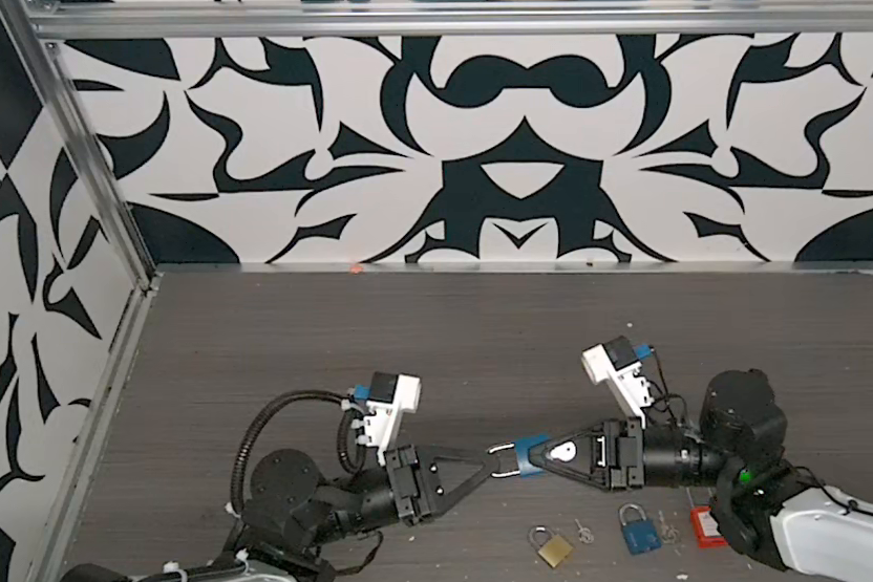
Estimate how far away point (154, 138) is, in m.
1.11
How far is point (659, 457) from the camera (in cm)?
72.6
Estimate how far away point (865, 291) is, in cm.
124.3
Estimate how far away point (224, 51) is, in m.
1.01
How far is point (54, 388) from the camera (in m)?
1.04
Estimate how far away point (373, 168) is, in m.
1.14
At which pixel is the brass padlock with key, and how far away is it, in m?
(552, 548), 0.947 m
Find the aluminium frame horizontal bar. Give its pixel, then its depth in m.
(544, 18), 0.957 m
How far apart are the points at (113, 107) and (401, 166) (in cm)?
38.9
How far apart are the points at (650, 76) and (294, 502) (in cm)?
73.1
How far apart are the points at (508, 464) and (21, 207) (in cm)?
69.3
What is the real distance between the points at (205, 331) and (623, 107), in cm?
69.6
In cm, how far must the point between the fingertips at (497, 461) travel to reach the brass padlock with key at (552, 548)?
24.0
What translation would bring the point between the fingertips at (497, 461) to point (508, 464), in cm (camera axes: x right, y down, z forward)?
1.0, 0.2, -0.2
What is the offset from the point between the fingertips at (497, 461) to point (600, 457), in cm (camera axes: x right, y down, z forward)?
9.5, -0.7, -2.0
